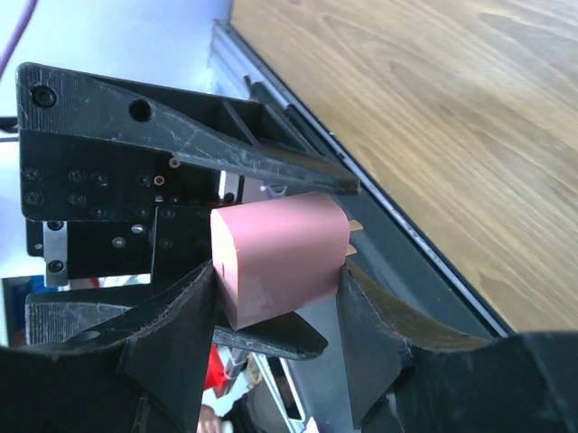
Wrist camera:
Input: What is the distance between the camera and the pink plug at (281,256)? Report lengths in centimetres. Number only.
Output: 12
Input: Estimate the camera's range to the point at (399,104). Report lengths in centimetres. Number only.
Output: 35
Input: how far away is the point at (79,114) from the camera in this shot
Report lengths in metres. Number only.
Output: 0.13
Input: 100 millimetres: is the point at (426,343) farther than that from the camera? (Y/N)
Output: N
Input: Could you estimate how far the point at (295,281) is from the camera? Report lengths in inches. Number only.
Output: 5
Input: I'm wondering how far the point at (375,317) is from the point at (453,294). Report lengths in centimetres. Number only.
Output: 30
